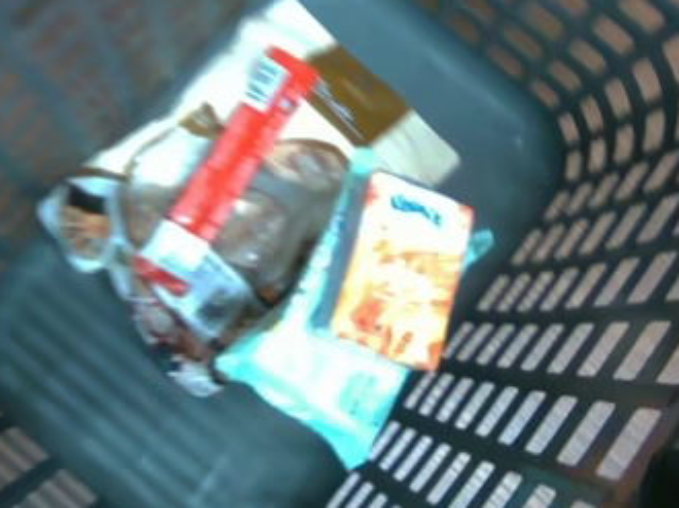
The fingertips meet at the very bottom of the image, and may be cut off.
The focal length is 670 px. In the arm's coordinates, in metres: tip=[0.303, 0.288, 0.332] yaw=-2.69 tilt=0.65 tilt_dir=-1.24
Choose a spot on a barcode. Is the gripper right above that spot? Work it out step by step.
Barcode: at (266, 81)
Where the gripper would land: (224, 403)
Gap right in the picture ~ 0.020 m
Gap up in the picture ~ 0.193 m
Picture right, in the arm's axes = (cos(yaw), sin(yaw)) = (cos(-2.69), sin(-2.69)) = (-0.900, -0.436)
Picture up, in the arm's axes = (-sin(yaw), cos(yaw)) = (0.436, -0.900)
Move = gap right * picture right + gap up * picture up = 0.020 * (-0.900, -0.436) + 0.193 * (0.436, -0.900) = (0.066, -0.182) m
Goal = tip + move = (0.303, 0.288) + (0.066, -0.182) = (0.369, 0.106) m
Distance to move = sqrt(0.066**2 + (-0.182)**2) = 0.194 m
Lined up (within 0.02 m)? 0.194 >= 0.02, so no
